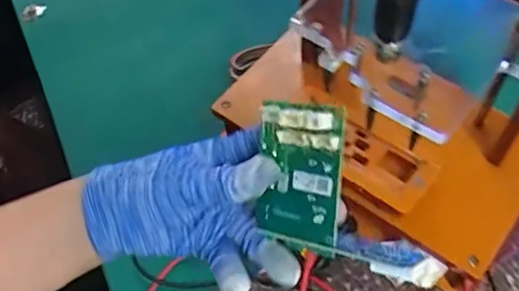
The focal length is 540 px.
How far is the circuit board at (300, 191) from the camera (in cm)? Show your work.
Opposite edges: (306, 103), (294, 250)
Real span ~ 8.5 cm
Apparent span = sqrt((306 - 294)**2 + (250 - 103)**2) = 147 px
Distance from the camera = focal length * real span / apparent span = 540 * 8.5 / 147 = 31.2 cm
